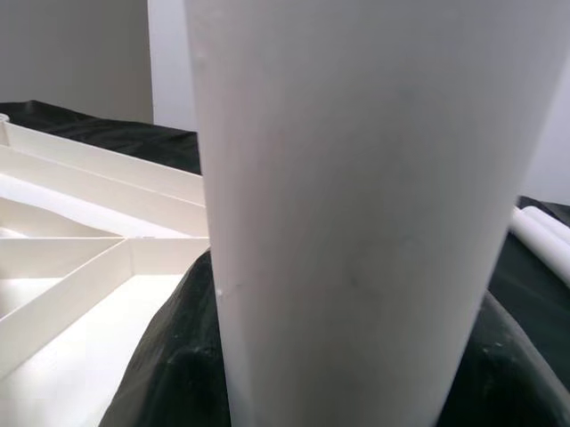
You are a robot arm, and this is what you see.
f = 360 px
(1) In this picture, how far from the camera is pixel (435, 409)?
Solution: Estimated at 6.0 centimetres.
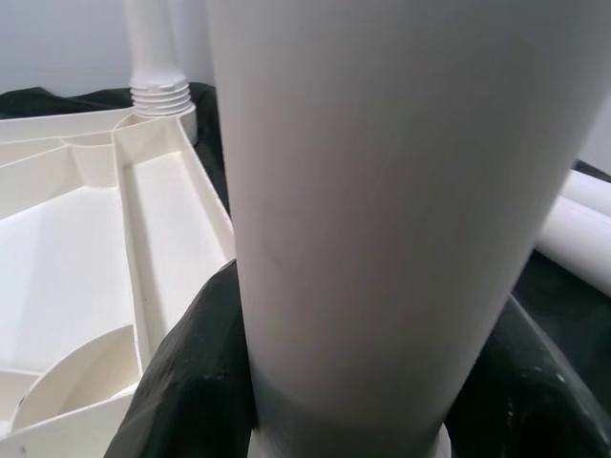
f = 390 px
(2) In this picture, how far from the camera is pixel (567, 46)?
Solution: Estimated at 4.0 centimetres.
